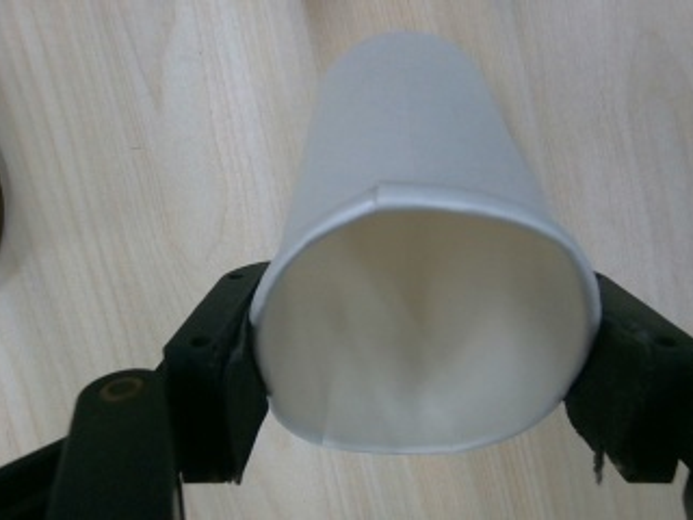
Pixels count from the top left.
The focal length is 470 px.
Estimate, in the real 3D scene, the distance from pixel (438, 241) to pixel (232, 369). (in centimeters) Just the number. 4.5
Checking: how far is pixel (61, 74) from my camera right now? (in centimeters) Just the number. 20.5
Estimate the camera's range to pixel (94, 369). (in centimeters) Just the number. 21.6
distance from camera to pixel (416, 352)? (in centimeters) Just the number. 9.3
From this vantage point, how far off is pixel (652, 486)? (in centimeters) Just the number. 19.2
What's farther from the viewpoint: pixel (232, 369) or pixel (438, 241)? pixel (438, 241)
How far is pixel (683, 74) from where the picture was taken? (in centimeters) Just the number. 17.5
